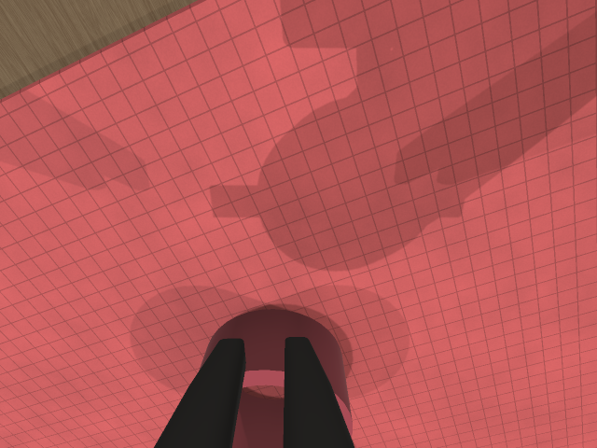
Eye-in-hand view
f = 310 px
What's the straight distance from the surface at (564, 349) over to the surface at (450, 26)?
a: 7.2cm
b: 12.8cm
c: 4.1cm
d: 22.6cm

d

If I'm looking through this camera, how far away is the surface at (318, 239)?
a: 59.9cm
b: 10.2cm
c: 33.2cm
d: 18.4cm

d

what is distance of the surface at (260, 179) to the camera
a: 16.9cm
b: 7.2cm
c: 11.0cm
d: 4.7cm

a

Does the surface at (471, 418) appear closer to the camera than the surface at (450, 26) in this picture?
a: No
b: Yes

a

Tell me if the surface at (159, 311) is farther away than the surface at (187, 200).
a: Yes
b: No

a

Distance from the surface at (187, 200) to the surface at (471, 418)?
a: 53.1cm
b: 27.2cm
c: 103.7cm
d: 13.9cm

b

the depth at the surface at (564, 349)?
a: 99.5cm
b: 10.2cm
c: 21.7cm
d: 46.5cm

c

